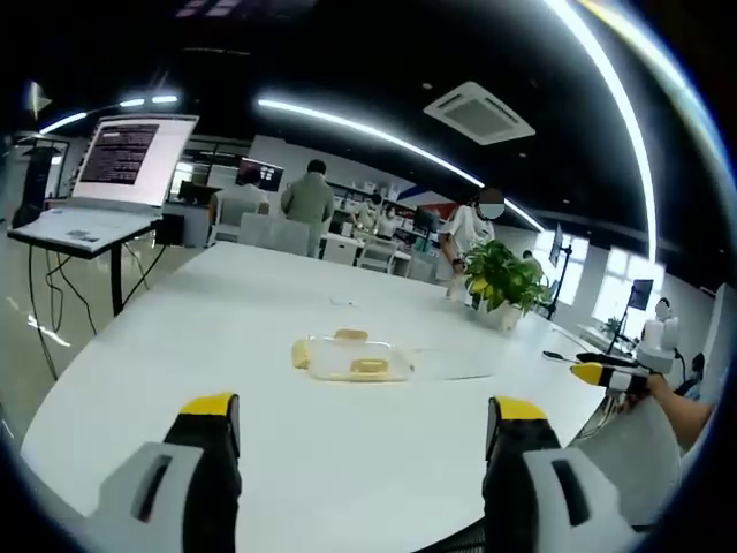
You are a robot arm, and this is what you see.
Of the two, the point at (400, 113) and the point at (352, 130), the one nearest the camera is the point at (400, 113).
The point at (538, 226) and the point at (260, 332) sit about 21.2 feet from each other.
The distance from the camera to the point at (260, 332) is 1.3 feet.
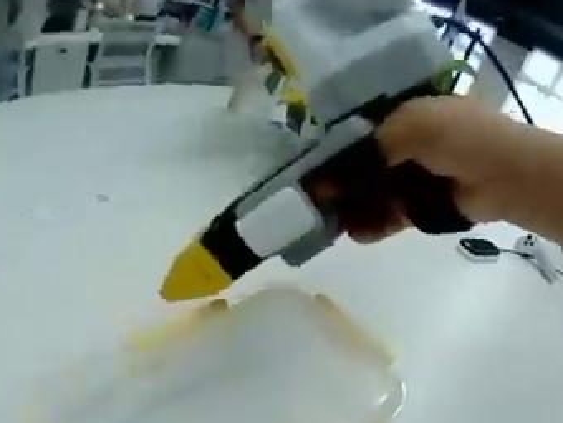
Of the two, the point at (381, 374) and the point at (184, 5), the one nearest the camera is the point at (381, 374).
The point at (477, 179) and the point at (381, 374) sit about 0.7 feet from each other.
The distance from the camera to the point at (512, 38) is 11.6 feet.
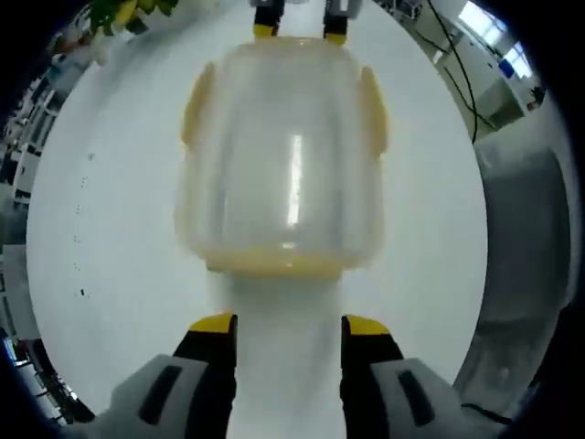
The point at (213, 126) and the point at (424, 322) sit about 1.0 feet from each other.
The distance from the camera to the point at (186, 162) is 0.5 feet.
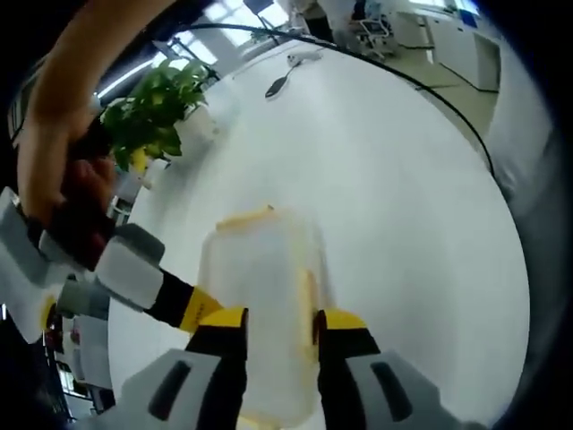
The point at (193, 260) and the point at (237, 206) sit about 0.4 feet from each other.
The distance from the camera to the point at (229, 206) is 1.0 feet.
